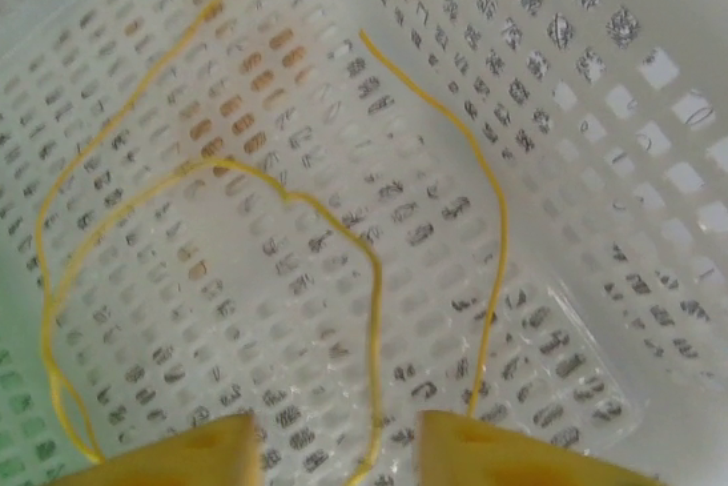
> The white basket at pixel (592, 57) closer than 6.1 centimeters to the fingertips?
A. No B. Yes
A
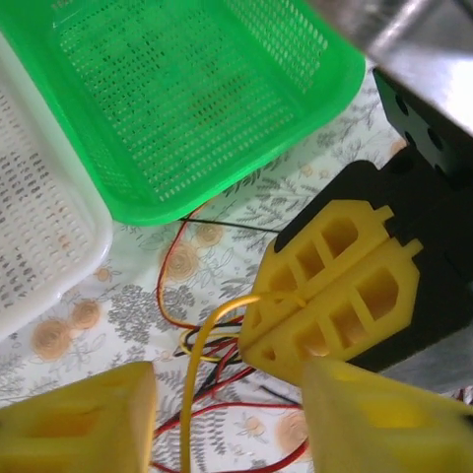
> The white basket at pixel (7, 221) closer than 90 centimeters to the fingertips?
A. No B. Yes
B
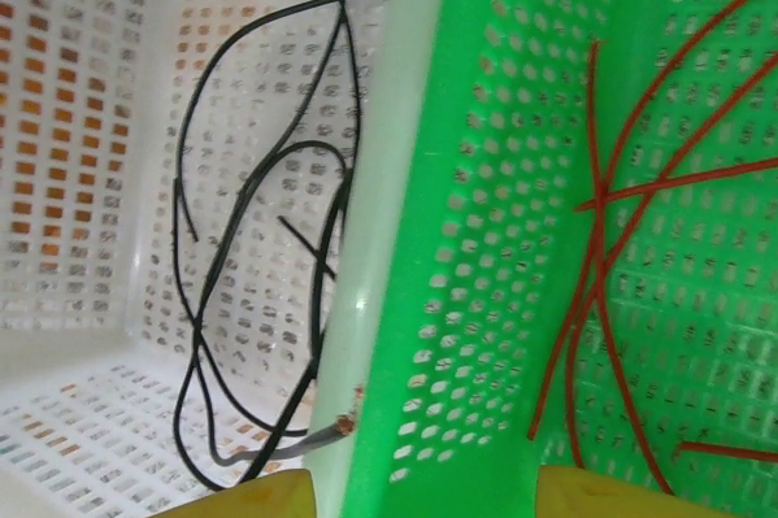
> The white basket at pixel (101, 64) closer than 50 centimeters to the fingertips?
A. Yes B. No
A
